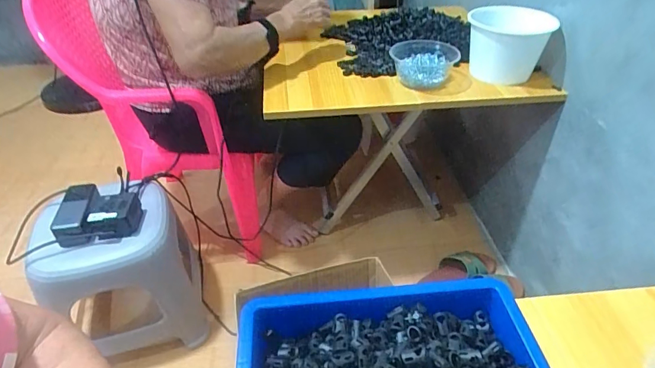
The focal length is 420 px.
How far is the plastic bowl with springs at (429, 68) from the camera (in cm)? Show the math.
Opposite edges: (389, 55), (461, 55)
Physical span: about 14.6 cm
Span in pixels = 461 - 389 = 72 px
Distance from the camera = focal length * physical span / span in pixels = 420 * 14.6 / 72 = 85.2 cm
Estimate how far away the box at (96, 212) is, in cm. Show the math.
Opposite edges: (49, 227), (143, 210)
Physical span: about 18.8 cm
Span in pixels = sqrt((143 - 49)^2 + (227 - 210)^2) = 96 px
Distance from the camera = focal length * physical span / span in pixels = 420 * 18.8 / 96 = 82.2 cm
